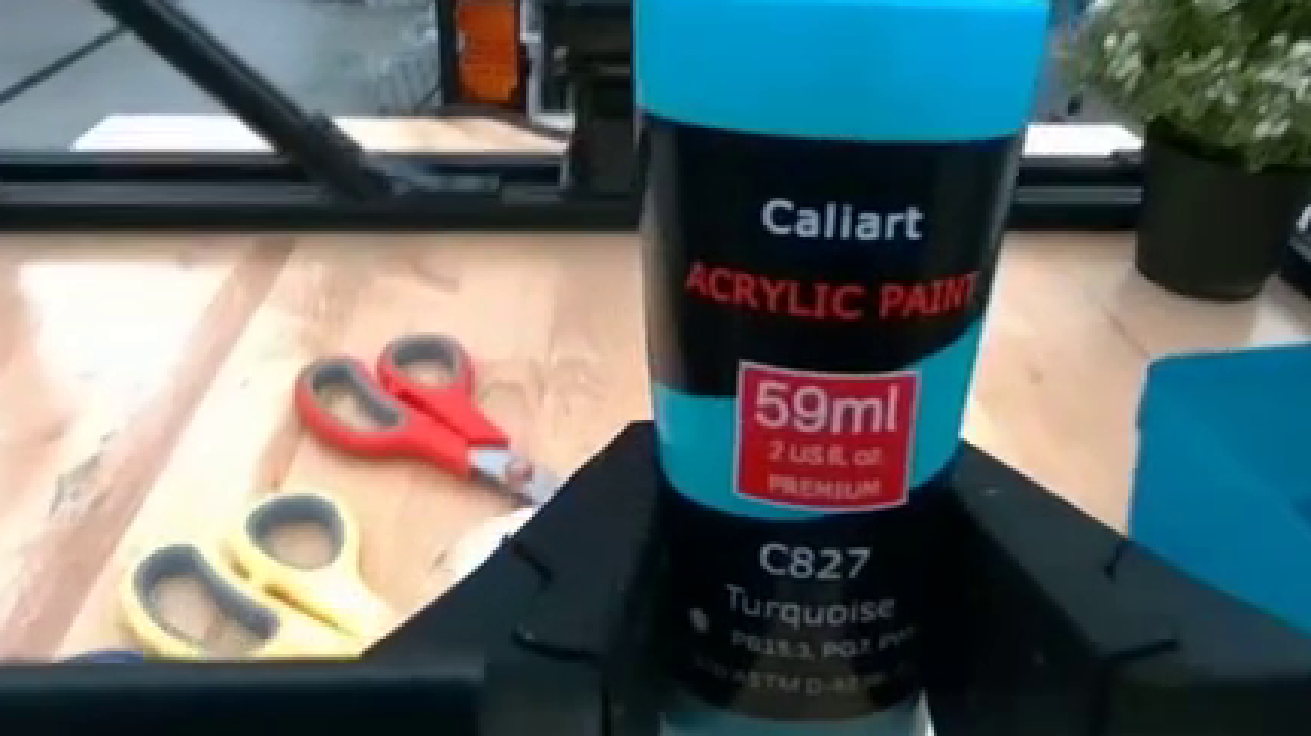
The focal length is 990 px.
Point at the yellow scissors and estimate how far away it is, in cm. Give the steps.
Position in the image: (263, 594)
Edge pixels: (125, 580), (356, 573)
Apparent size = √((356 − 125)² + (580 − 573)²) = 231 px
Actual size ≈ 7.2 cm
Depth = focal length × actual size / apparent size = 990 × 7.2 / 231 = 30.9 cm
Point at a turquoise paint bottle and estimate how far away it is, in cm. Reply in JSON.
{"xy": [838, 31], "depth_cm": 6.7}
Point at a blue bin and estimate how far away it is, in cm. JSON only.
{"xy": [1303, 439], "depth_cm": 36.2}
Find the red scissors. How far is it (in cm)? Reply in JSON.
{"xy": [424, 424], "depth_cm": 38.5}
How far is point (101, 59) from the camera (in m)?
3.205
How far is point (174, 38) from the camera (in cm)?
49.1
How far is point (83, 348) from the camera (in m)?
0.436
